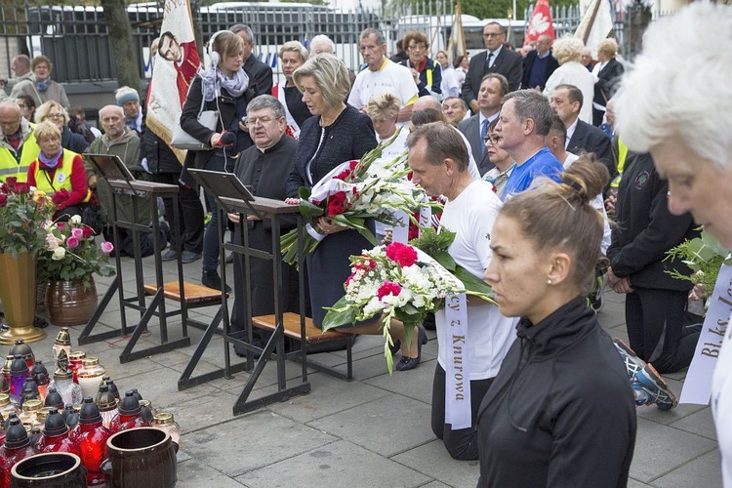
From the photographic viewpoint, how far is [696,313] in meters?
5.99

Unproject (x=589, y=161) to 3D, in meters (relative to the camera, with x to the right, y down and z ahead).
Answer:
(0.66, -0.24, 2.52)

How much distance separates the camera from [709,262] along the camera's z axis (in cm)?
400

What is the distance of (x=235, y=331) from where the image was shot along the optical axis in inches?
255

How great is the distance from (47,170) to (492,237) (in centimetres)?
727

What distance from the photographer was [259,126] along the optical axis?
6.19m

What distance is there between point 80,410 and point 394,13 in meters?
13.4

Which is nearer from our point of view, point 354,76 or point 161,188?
point 161,188

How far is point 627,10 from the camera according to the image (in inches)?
639

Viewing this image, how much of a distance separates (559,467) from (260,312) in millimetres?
4336

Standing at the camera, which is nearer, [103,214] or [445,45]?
[103,214]

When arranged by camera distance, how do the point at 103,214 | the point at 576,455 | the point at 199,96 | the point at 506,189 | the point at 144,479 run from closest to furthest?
the point at 576,455
the point at 144,479
the point at 506,189
the point at 199,96
the point at 103,214

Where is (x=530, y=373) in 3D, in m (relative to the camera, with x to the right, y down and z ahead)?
(0.44, 0.34, 2.27)

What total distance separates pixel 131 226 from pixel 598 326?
4984mm

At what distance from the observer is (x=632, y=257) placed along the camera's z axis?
18.1 feet

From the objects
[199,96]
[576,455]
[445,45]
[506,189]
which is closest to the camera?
[576,455]

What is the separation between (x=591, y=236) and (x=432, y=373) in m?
3.65

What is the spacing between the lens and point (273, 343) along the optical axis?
17.7ft

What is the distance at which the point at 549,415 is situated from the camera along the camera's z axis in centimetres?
216

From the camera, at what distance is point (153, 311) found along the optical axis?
6586 mm

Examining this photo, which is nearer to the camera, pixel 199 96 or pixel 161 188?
pixel 161 188

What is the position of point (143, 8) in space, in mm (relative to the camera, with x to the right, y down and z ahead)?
(-4766, -5059, 18344)

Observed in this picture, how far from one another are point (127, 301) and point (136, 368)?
0.92 metres
